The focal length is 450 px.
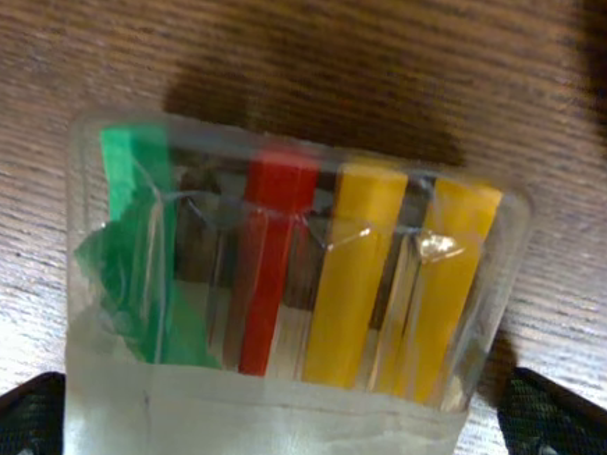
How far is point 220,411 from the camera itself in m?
0.072

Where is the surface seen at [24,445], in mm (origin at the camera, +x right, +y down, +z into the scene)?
(-49, 39, 77)

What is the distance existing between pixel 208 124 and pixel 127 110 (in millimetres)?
17

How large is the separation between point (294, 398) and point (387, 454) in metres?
0.019

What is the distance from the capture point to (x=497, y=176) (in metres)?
0.086

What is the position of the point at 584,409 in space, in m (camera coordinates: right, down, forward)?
(0.046, 0.030, 0.074)

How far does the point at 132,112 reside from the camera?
0.086 m

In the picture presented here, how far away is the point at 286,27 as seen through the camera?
8.1cm

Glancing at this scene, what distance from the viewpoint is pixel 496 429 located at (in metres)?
0.102

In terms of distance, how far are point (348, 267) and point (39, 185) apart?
6.6 cm

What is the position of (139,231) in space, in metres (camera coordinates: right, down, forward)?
(-0.026, 0.001, 0.072)

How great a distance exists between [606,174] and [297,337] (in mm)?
65

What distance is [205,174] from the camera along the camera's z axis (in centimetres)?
7.2

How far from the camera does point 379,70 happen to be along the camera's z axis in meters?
0.082

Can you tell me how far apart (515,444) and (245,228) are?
7.0 centimetres

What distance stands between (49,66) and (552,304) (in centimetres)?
11.0

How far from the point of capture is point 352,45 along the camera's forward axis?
0.081m

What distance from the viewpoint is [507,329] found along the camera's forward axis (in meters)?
0.095
